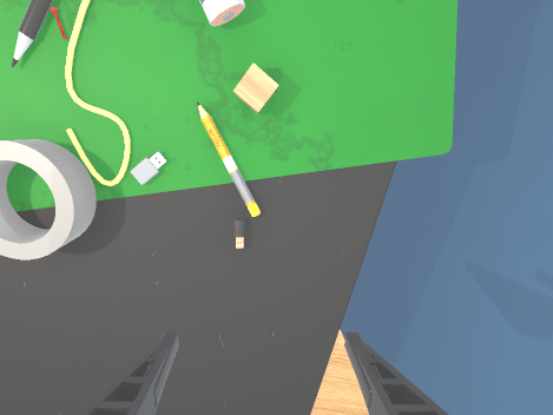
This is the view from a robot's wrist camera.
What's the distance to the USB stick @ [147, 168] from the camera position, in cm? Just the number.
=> 34.0
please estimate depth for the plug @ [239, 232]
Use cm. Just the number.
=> 35.7
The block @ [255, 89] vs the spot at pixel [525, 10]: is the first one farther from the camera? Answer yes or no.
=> no
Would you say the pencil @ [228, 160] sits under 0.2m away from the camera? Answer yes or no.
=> no
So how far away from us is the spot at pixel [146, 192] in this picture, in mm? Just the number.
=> 353
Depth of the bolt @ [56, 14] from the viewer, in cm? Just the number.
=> 31.3
